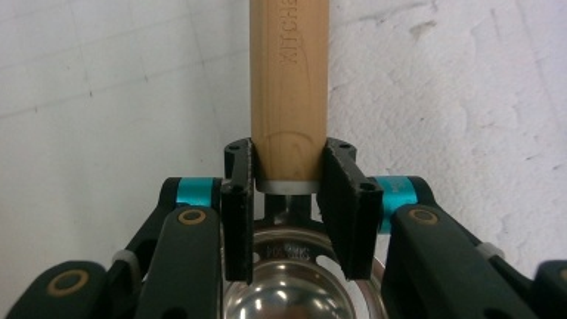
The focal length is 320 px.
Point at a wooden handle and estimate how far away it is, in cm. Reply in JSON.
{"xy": [290, 6], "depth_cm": 8.9}
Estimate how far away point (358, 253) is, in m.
0.075
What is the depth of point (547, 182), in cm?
12.0
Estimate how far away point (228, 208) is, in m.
0.073
